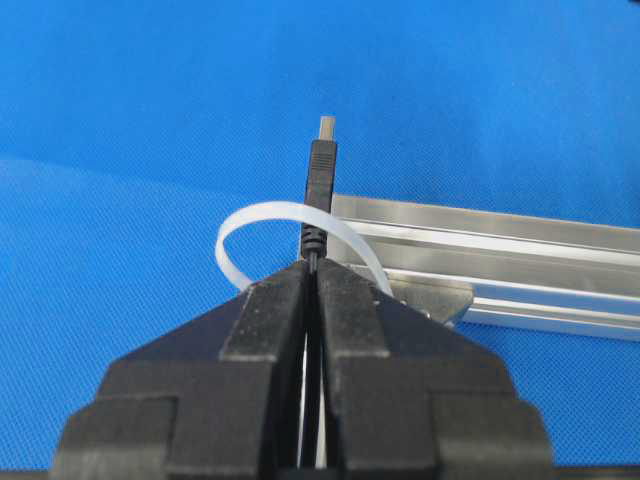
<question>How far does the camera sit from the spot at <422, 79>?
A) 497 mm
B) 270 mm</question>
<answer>B</answer>
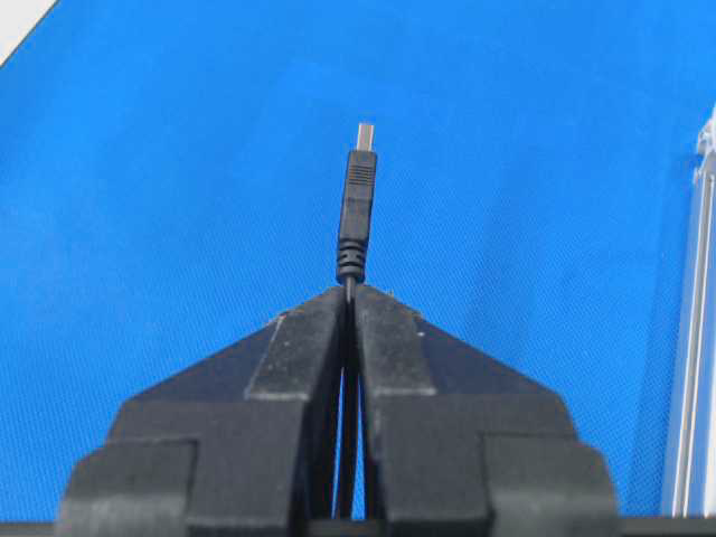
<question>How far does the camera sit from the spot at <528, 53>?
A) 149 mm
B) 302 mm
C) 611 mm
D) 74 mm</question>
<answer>B</answer>
